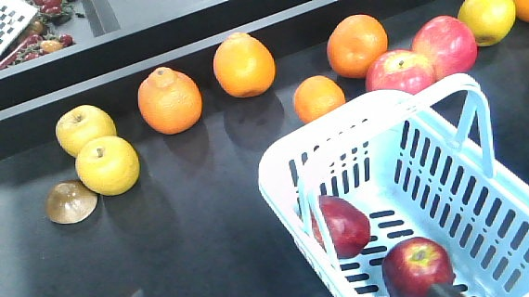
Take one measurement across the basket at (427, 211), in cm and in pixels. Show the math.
Real span ≈ 19.6 cm
Edges: (324, 283), (499, 163)
Apparent span = √((499 − 324)² + (283 − 163)²) = 212 px
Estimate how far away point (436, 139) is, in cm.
47.4
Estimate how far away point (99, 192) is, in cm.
64.6
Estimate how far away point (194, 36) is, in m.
0.82
